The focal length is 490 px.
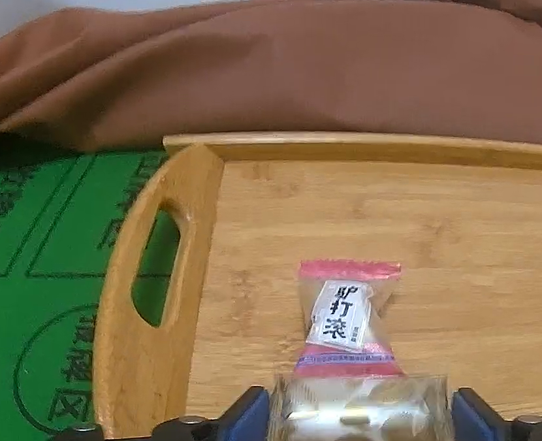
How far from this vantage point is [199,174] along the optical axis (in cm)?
29.6

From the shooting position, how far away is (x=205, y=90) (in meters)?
0.35

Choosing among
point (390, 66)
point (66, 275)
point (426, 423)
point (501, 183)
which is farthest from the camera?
point (390, 66)

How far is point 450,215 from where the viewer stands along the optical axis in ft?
0.91

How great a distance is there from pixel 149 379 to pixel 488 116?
0.30m

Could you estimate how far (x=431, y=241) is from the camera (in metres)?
0.26

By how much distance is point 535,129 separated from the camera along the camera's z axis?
339 mm

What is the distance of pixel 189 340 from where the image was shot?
207 millimetres

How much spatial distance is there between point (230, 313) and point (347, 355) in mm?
68

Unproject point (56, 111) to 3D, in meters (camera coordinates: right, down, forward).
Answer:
(-0.166, -0.085, 0.341)

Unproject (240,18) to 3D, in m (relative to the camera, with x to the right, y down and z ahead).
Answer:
(-0.029, -0.158, 0.361)

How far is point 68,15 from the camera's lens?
405 millimetres

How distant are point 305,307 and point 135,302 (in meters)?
0.09

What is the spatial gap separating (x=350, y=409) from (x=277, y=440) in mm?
26

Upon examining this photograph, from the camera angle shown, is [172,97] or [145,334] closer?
[145,334]

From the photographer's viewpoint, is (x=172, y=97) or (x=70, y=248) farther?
(x=172, y=97)

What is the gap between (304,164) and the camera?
325 mm

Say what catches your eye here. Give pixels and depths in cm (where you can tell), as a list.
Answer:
- clear-wrapped snack (358, 413)
- pink-ended packet (343, 317): 18.5 cm
- wooden tray (432, 208): 28.3 cm
